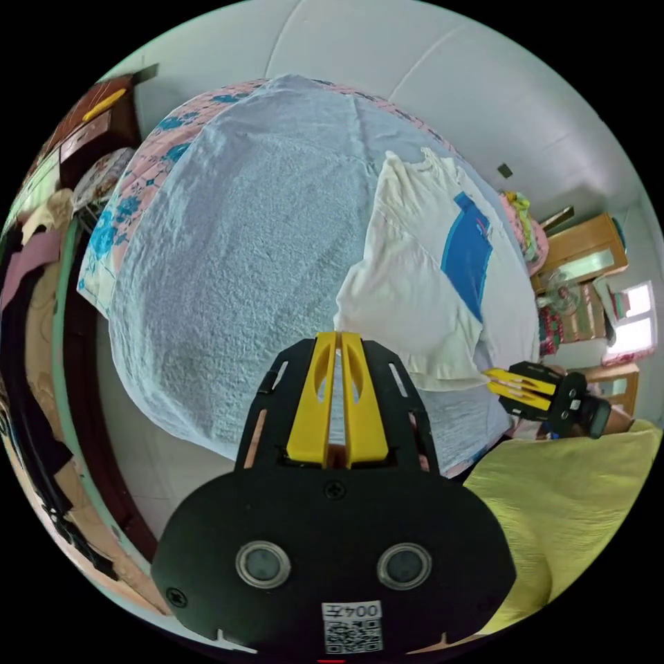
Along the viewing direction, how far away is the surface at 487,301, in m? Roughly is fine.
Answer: The surface at 487,301 sits about 0.43 metres away.
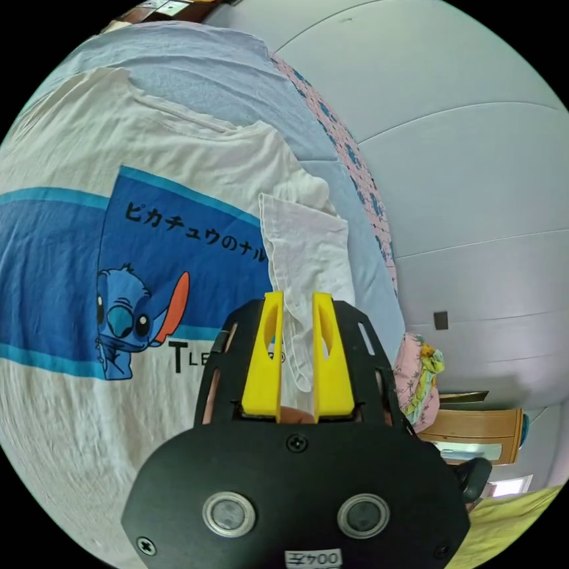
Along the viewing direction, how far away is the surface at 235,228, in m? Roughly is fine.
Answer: The surface at 235,228 sits about 0.24 metres away.
